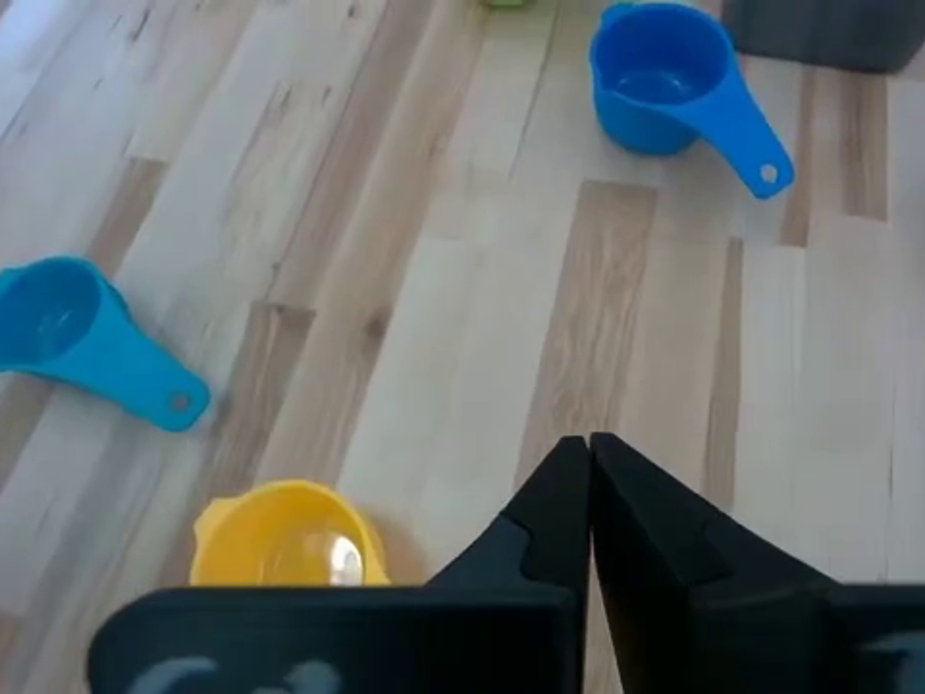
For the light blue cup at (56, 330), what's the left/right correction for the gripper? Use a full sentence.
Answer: The sideways correction needed to align the end effector with the light blue cup at (56, 330) is 281 mm left.
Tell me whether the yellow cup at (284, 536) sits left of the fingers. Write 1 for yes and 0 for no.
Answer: 1
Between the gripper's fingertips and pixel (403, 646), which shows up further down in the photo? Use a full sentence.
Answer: In the photo, pixel (403, 646) appears further down.
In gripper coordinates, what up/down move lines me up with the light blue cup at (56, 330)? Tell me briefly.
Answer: Move 53 mm down.
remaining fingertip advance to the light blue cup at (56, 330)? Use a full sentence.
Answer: The light blue cup at (56, 330) lies ahead of the gripper tips, along the gripper axis, by 240 mm.
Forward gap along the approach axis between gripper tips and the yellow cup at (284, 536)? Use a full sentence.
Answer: Looking down the gripper's axis, the fingertips are behind the yellow cup at (284, 536) by 153 mm.
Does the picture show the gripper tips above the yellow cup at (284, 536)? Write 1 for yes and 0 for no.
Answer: 1.
